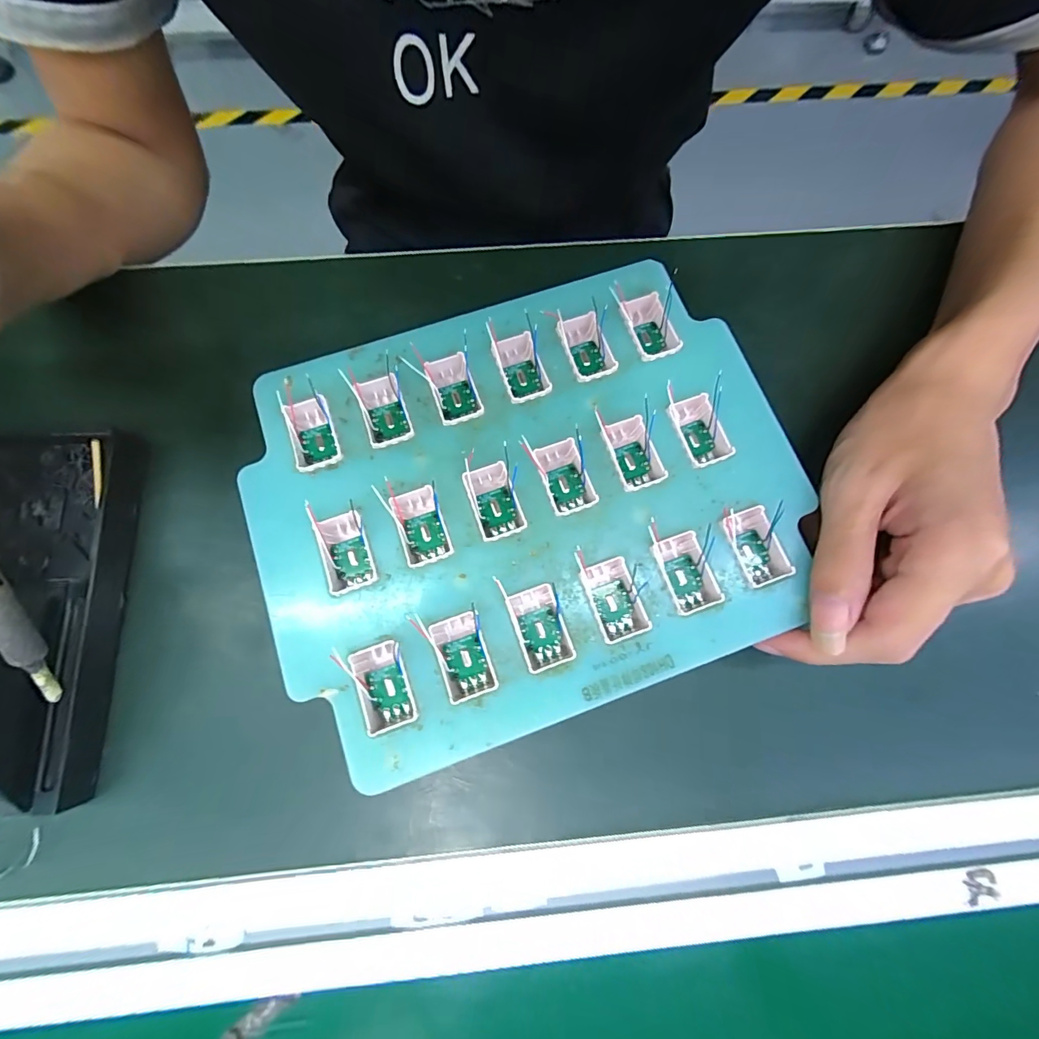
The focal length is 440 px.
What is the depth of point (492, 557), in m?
0.182
